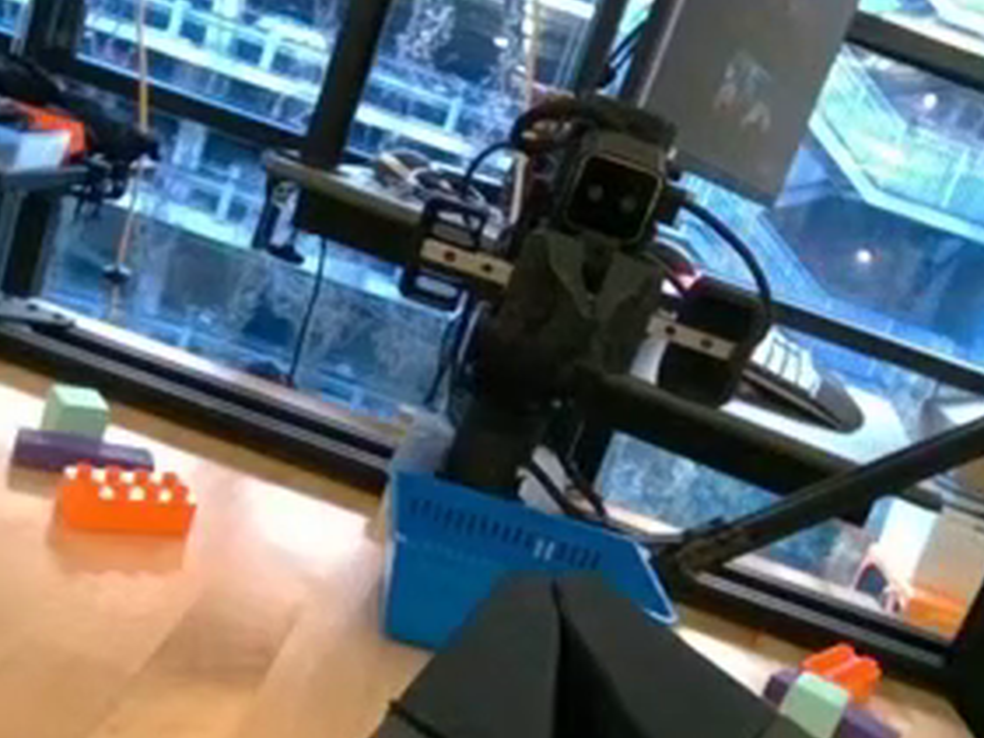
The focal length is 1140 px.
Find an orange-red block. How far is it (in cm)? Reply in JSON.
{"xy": [120, 501], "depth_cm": 58.7}
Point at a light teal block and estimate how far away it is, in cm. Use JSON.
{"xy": [71, 403], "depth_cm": 65.6}
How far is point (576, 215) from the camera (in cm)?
63.0
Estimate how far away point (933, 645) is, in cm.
80.5
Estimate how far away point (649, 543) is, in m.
0.779
